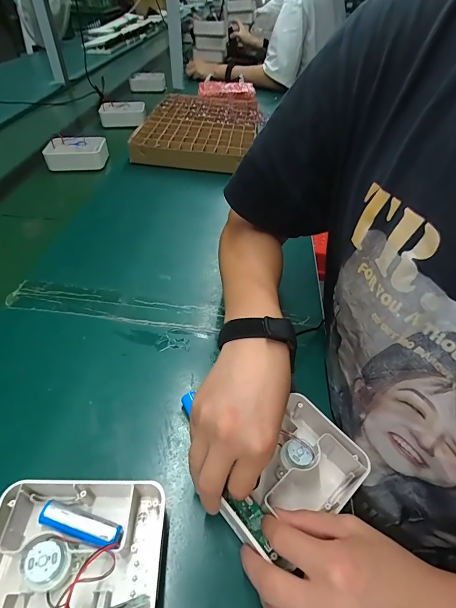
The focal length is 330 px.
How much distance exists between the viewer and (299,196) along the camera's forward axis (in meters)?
0.320

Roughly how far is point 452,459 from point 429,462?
2.4 centimetres

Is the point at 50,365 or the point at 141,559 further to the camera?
the point at 50,365

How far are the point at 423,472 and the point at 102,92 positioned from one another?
1450mm

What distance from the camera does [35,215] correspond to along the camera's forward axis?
63.0 cm

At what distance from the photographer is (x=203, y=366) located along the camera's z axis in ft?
1.345

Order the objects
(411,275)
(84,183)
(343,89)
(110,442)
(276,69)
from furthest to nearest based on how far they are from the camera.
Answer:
(276,69) > (84,183) > (110,442) > (343,89) > (411,275)

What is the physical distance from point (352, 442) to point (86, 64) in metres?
1.744

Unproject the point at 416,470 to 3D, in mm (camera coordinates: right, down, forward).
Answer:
(163, 144, 288)

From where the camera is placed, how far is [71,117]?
3.518 ft

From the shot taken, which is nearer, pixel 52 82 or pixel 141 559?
pixel 141 559

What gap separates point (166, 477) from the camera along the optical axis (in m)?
0.324

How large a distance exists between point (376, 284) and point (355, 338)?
2.36 inches

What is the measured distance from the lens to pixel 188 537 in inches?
11.63

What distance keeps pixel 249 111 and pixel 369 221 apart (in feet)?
2.842

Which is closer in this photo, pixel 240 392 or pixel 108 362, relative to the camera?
pixel 240 392

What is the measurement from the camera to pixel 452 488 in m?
0.257

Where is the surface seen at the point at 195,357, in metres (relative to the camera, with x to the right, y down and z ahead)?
(-0.041, 0.067, 0.418)

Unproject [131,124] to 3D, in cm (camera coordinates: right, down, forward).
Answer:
(-27.8, -52.0, 96.3)

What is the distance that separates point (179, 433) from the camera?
13.89 inches

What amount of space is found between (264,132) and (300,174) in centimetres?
5.8

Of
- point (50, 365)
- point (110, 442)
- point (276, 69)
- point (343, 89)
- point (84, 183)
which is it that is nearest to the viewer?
point (343, 89)

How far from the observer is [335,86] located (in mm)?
260
